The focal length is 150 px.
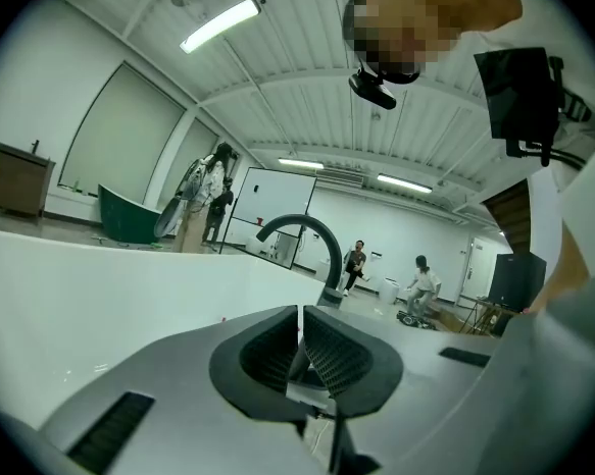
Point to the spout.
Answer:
(306, 219)

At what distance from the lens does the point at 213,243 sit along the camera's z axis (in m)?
4.137

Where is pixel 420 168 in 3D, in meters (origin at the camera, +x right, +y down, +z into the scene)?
(3.127, -1.737, 3.033)

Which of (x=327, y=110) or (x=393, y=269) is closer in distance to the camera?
(x=327, y=110)

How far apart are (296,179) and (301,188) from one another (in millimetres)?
192

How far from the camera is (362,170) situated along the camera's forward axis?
4.175 m

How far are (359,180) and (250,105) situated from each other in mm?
3658

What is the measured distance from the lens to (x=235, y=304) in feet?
4.091

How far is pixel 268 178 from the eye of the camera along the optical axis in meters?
2.724

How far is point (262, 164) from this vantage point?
550.1 centimetres

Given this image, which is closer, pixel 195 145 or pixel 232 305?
pixel 232 305

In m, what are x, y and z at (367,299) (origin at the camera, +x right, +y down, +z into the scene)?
(2.049, 1.832, 4.109)

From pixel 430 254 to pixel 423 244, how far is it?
46.9cm

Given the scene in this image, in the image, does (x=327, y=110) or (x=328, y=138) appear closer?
(x=327, y=110)

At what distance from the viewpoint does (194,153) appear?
331.3 centimetres

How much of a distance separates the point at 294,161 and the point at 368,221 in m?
3.168

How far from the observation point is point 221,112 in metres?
3.153

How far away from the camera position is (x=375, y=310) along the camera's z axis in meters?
3.463
